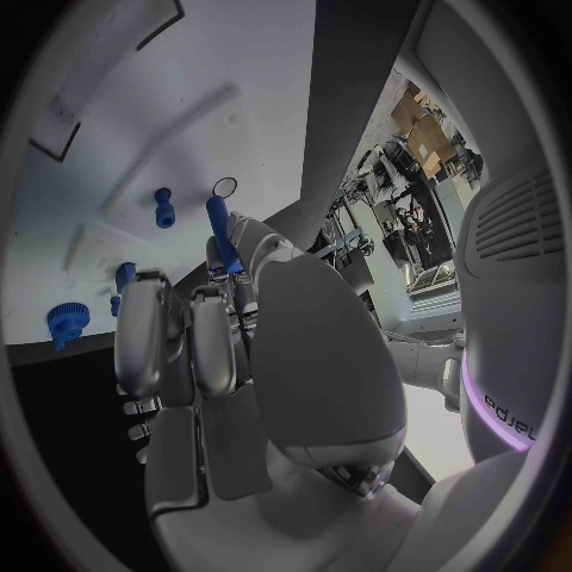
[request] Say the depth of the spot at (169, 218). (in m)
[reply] Approximately 0.088 m.
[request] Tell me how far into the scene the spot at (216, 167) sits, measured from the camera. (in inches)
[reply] It's 3.9 in away.
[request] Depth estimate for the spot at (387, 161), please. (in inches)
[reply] 72.3 in, roughly.
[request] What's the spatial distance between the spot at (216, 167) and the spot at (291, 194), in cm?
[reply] Around 12.7 cm, point to point.
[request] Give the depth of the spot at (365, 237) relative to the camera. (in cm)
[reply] It's roughly 139.2 cm from the lens.
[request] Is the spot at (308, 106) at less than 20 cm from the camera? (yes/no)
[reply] yes
